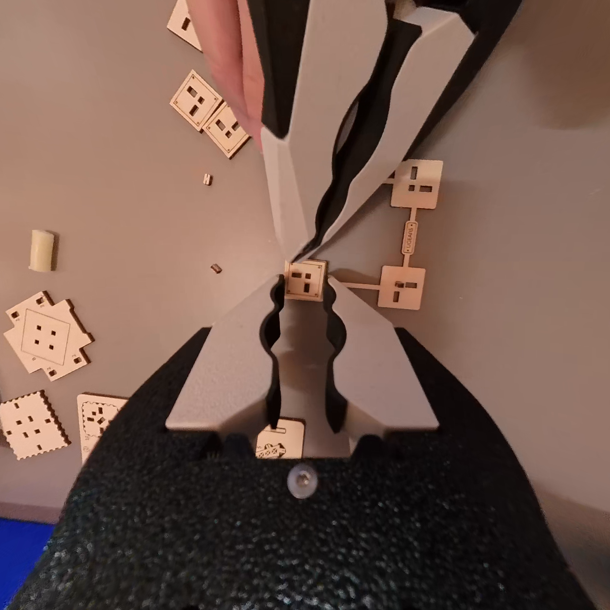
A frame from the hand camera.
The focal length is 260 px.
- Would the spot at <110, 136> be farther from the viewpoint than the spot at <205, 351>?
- Yes
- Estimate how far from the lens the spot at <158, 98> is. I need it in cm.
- ~14.9 cm
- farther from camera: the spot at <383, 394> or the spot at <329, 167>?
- The spot at <329, 167>
